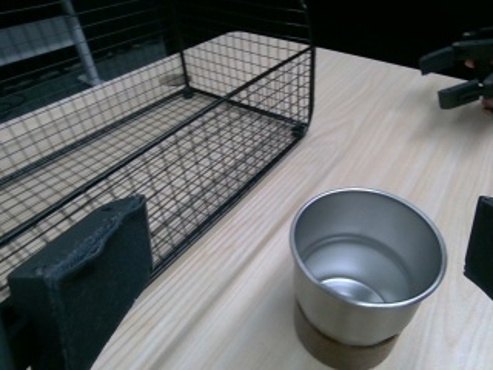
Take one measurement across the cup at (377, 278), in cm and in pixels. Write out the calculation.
Actual size ≈ 6.9 cm
Edge pixels: (295, 278), (442, 278)
Size in pixels = 442 - 295 = 147 px
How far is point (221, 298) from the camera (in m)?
0.240
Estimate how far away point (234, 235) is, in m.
0.285
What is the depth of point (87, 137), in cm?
39.2
